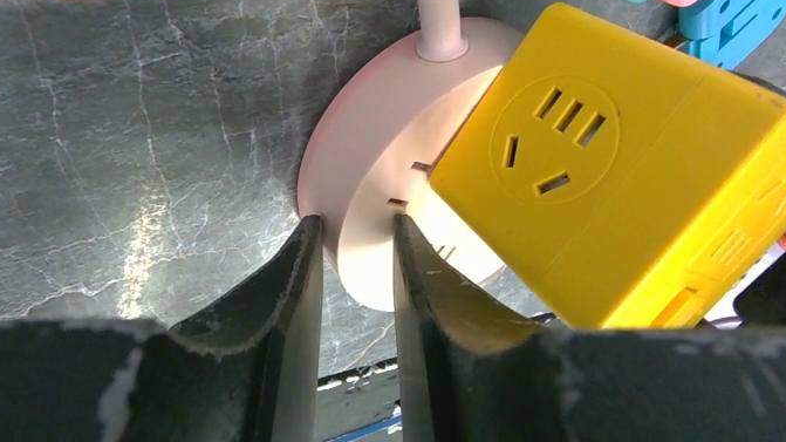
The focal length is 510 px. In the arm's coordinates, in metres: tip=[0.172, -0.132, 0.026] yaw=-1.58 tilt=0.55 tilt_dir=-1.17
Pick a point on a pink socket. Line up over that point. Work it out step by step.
Pink socket: at (387, 174)
Spot straight below the gripper: (357, 225)
Error right in the image ≈ 0.006 m
Error up in the image ≈ 0.022 m
Image right, in the arm's axes = (cos(yaw), sin(yaw)) = (cos(-1.58), sin(-1.58)) = (-0.009, -1.000)
Image up, in the arm's axes = (-sin(yaw), cos(yaw)) = (1.000, -0.009)
Move = error right × image right + error up × image up = 0.006 × (-0.009, -1.000) + 0.022 × (1.000, -0.009) = (0.022, -0.006) m
Goal = tip + move = (0.172, -0.132) + (0.022, -0.006) = (0.194, -0.138) m
Length of the move = √(0.022² + (-0.006)²) = 0.023 m
Lined up already (within 0.02 m)? 0.023 ≥ 0.02, so no
